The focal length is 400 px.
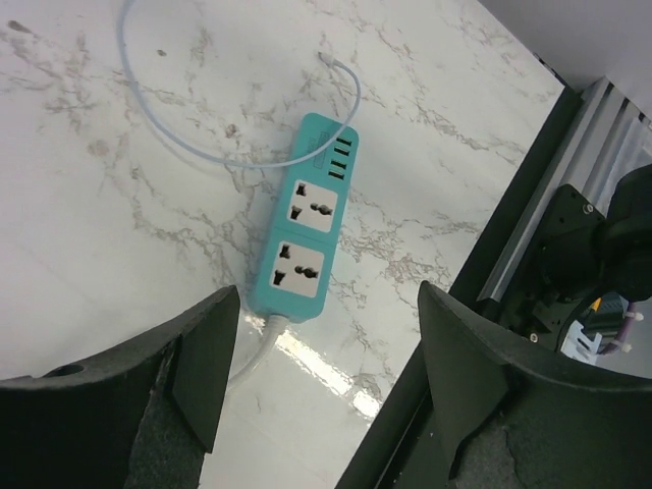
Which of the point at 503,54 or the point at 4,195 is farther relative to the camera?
the point at 503,54

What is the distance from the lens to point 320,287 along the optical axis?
10.97 inches

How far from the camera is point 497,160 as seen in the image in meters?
0.416

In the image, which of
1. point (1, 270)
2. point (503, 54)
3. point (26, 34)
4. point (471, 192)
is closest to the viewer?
point (1, 270)

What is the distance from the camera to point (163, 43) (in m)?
0.320

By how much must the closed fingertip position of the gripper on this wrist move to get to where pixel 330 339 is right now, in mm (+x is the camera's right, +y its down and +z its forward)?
(1, 52, 154)

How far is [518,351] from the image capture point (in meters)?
0.086

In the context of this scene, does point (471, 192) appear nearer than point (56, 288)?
No

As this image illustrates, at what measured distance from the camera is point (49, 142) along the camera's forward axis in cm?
27.1

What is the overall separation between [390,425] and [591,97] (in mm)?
485

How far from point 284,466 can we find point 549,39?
23.13 inches

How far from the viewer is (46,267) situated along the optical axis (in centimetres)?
25.1

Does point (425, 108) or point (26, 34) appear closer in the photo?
point (26, 34)

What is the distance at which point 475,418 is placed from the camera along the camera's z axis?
9.1cm

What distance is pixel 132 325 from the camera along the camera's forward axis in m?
0.260

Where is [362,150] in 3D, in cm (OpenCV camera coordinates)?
(2.7, -8.6, 36.0)

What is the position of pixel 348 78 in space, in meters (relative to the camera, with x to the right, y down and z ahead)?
(0.016, -0.158, 0.376)

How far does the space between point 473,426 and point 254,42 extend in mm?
355

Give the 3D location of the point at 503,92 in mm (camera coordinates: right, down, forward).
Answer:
(194, -174, 448)

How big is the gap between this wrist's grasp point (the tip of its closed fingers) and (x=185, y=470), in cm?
7.3

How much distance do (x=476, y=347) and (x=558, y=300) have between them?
341mm

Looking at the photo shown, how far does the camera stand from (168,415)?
8.5 centimetres

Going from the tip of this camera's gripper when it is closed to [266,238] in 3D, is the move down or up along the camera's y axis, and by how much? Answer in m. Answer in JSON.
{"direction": "up", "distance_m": 0.024}

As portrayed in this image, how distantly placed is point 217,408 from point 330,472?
0.639 ft

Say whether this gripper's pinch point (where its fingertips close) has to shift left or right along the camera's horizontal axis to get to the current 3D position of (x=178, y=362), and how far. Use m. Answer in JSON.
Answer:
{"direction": "left", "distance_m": 0.033}

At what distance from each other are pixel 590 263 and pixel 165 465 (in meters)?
0.358

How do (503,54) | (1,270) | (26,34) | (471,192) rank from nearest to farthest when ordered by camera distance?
(1,270) < (26,34) < (471,192) < (503,54)
